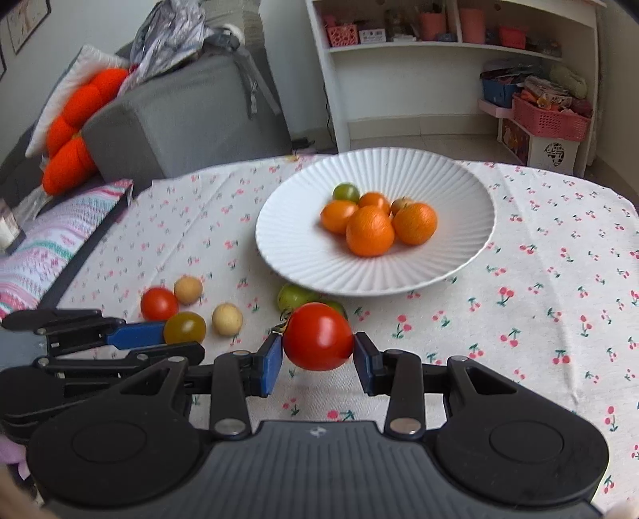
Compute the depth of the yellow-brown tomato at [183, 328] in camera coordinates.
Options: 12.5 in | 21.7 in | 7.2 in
7.2 in

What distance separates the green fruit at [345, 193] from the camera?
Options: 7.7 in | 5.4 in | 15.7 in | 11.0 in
11.0 in

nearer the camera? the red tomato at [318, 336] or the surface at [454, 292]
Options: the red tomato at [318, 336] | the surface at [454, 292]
the red tomato at [318, 336]

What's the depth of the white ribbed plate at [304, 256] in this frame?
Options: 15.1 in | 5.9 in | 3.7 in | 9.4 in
9.4 in

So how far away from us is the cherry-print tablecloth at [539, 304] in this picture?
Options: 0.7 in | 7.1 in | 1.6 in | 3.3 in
7.1 in

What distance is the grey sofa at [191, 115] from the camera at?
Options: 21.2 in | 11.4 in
21.2 in

